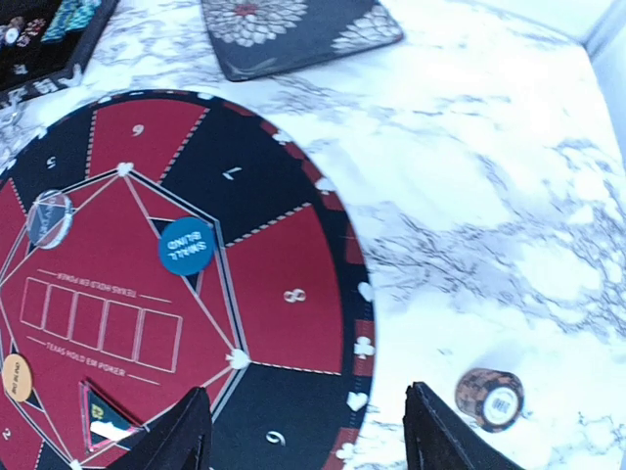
Estimate how far the spot at (531, 202) lies from the spot at (428, 104) in the physical scene. Use inches. Leave out the unit.
=> 5.4
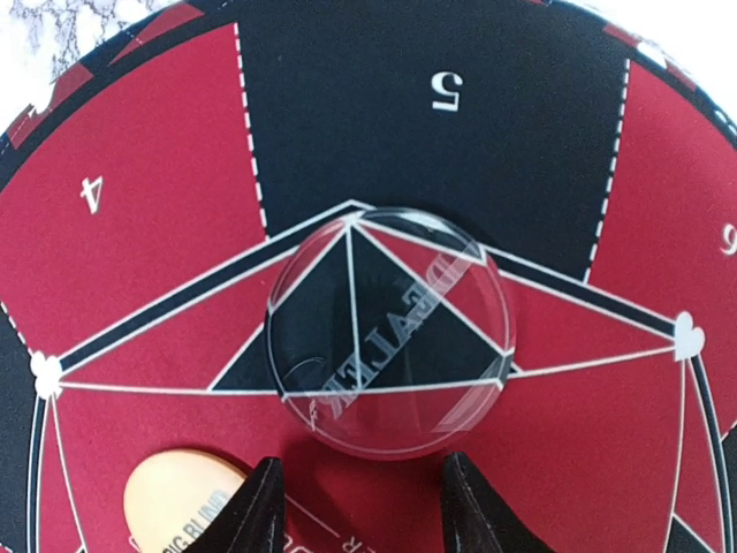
Estimate how far the spot at (294, 93) lies from the spot at (462, 20) in the physical scene. Use inches. Leave out the unit.
=> 2.4
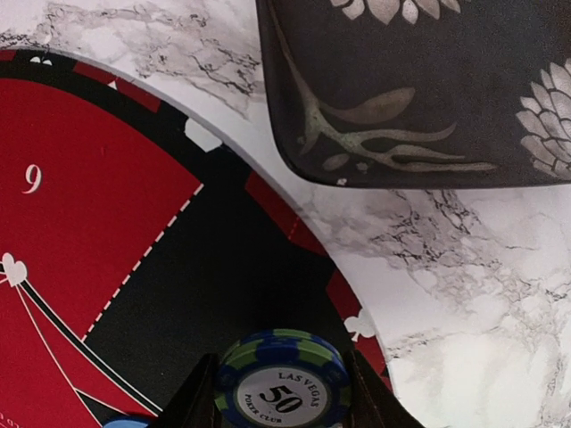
Estimate how far the spot at (462, 279) lies from the spot at (83, 275) in the physical scene. Use inches. Leave out the unit.
=> 6.5
